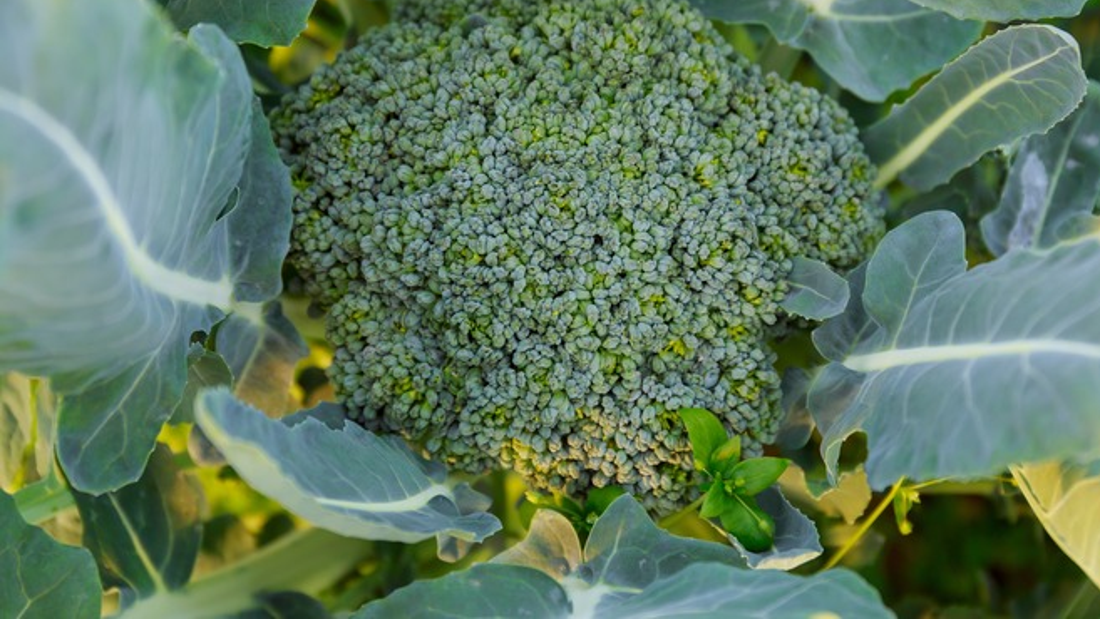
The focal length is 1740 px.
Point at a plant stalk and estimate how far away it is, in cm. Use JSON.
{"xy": [864, 527], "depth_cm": 54.7}
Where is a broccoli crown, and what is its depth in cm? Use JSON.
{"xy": [560, 221], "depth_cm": 51.3}
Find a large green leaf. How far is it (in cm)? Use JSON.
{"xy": [1033, 360], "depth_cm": 42.8}
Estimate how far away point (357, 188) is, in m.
0.53
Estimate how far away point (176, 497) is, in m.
0.56
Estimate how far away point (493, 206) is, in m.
0.52
